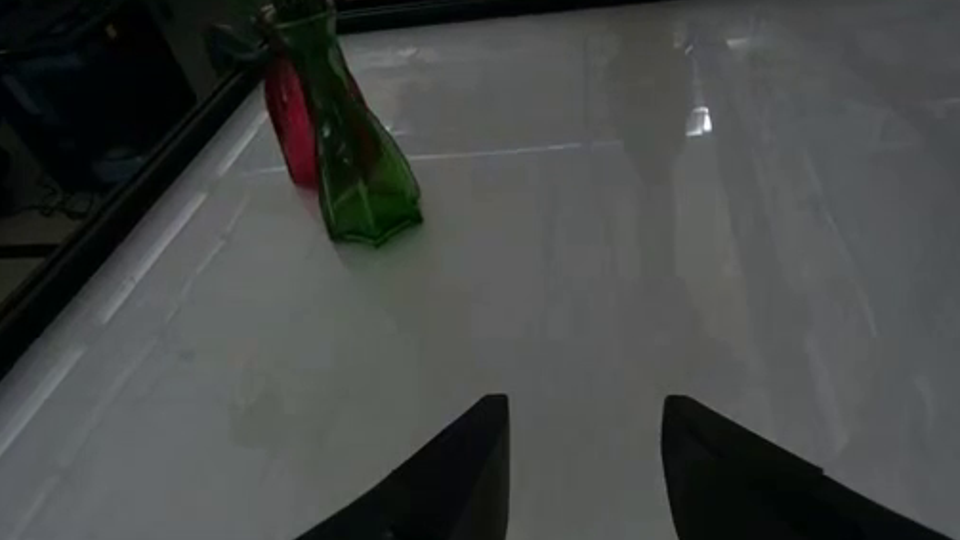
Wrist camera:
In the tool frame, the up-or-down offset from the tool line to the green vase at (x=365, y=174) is 14 millimetres up.
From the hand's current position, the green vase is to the left.
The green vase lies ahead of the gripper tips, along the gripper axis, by 260 millimetres.
